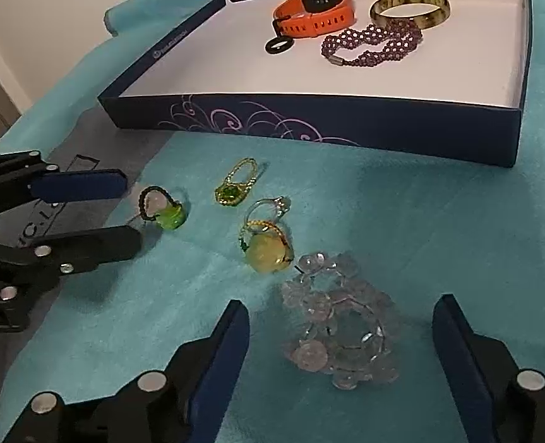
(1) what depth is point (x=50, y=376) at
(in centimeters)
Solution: ~16.5 cm
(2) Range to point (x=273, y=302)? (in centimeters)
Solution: ~14.6 cm
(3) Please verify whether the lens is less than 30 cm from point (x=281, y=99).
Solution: yes
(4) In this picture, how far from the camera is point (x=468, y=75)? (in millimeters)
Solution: ~185 mm
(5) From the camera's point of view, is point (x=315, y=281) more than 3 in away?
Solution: yes
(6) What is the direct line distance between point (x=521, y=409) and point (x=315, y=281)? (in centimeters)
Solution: ~8.7 cm
